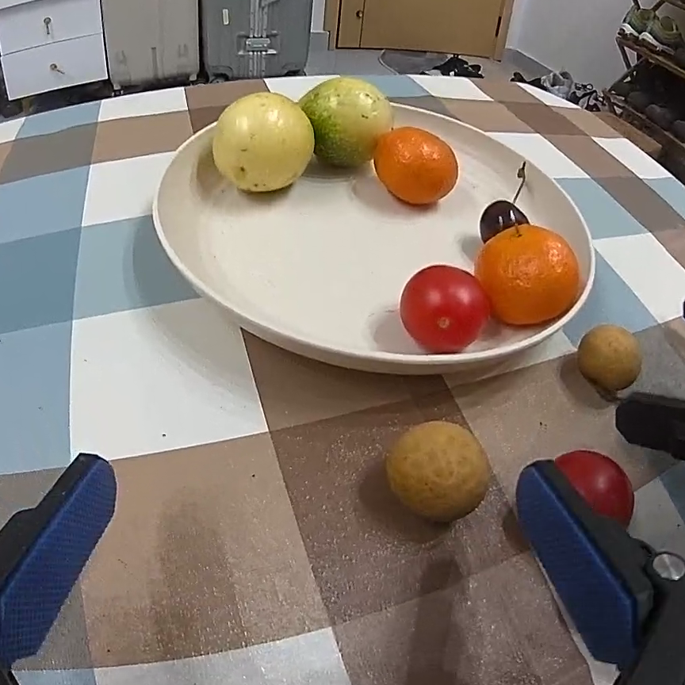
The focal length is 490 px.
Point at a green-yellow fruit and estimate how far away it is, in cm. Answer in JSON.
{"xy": [262, 141], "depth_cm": 25.0}
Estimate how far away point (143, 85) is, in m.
1.61
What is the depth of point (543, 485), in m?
0.09
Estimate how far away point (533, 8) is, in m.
2.11
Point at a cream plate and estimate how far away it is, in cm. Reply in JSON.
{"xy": [311, 266], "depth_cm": 24.5}
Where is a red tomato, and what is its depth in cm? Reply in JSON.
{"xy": [443, 299], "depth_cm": 19.4}
